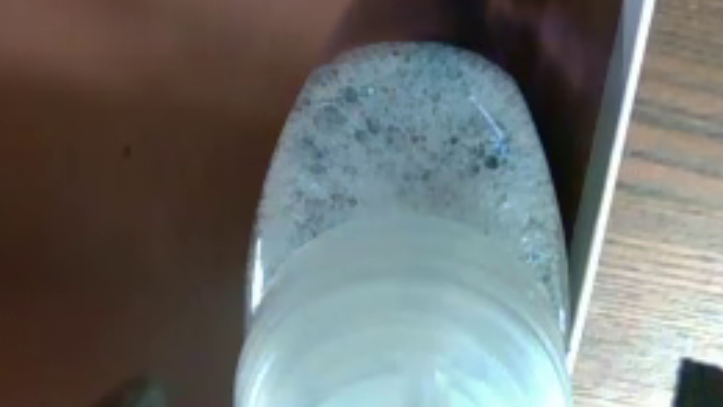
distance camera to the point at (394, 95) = 126 millimeters.
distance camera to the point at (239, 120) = 230 millimeters.
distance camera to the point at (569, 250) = 143 millimeters.
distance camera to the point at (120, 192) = 239 millimeters.
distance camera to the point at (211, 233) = 242 millimeters.
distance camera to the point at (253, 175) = 236 millimeters.
